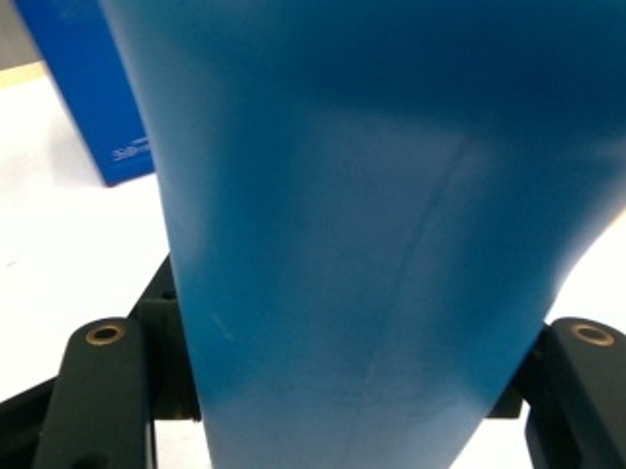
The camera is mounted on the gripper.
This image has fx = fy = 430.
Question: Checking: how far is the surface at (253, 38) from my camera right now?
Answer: 3.4 cm

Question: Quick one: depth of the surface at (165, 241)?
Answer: 33.1 cm

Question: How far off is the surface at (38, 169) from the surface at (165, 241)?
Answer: 16.5 cm

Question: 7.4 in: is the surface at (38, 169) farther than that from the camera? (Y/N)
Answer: Y

